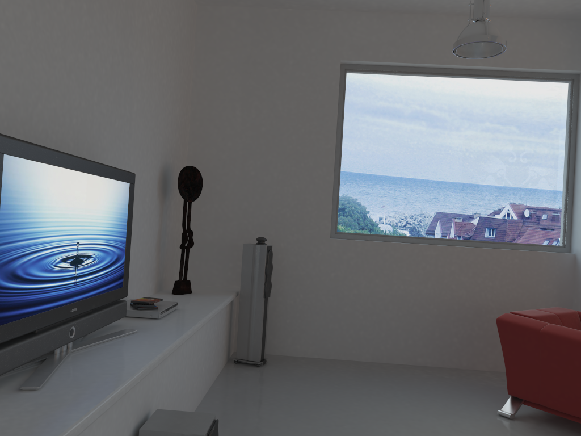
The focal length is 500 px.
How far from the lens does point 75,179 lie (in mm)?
2302

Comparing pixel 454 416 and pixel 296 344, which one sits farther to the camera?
pixel 296 344

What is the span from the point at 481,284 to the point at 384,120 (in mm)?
1912

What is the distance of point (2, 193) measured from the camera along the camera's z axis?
1779mm

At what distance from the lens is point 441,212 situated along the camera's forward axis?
513cm

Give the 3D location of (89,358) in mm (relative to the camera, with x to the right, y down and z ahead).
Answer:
(-914, 638, 2288)

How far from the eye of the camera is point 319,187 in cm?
506

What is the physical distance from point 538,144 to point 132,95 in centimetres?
393

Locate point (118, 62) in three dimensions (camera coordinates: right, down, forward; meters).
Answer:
(-1.13, -1.02, 3.29)

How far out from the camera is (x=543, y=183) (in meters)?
5.08

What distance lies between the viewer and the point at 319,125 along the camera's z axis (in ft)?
16.7

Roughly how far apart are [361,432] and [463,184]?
2.86m

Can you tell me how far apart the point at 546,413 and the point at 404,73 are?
334 cm

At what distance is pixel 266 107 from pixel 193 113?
747mm

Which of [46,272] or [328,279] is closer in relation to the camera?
[46,272]

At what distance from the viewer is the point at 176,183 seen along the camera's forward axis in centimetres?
481

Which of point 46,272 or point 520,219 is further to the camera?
point 520,219

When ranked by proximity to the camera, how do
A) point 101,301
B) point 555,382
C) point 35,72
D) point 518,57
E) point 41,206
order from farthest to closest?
point 518,57
point 555,382
point 101,301
point 35,72
point 41,206

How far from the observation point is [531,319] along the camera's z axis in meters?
3.74

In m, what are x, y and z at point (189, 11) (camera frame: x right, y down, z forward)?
(-0.98, -2.02, 4.90)

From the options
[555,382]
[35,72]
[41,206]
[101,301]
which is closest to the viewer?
[41,206]

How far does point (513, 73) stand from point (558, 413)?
10.7ft

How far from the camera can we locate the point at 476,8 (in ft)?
12.3
